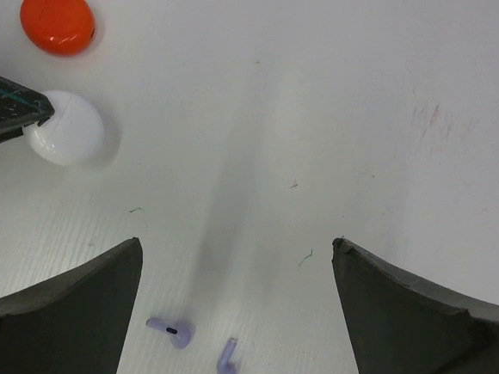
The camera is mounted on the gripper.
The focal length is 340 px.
which way to nudge the arm for the round orange-red disc, left or right
Left, that's it.

Report the distance the round orange-red disc lies ahead of the fingertips along the gripper's heading.
Roughly 16.7 cm ahead of the tips.

